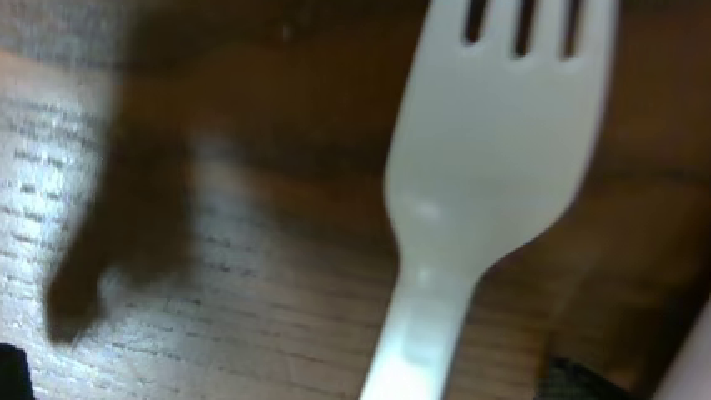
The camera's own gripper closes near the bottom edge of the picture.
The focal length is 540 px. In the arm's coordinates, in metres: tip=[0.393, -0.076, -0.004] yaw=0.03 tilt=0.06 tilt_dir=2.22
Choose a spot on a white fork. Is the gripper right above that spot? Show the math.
White fork: pixel (500, 115)
Going straight down, the gripper lands at: (279, 363)
Gap right in the image ~ 0.030 m
Gap up in the image ~ 0.051 m
Image right, in the arm's axes = (cos(yaw), sin(yaw)) = (cos(0.03), sin(0.03)) = (1.000, 0.030)
Image up, in the arm's axes = (-sin(yaw), cos(yaw)) = (-0.030, 1.000)
Move = gap right * image right + gap up * image up = 0.030 * (1.000, 0.030) + 0.051 * (-0.030, 1.000) = (0.028, 0.052) m
Target = tip + move = (0.393, -0.076) + (0.028, 0.052) = (0.421, -0.024) m
Length of the move = sqrt(0.028**2 + 0.052**2) = 0.059 m
Lined up (within 0.02 m)? 0.059 >= 0.02, so no
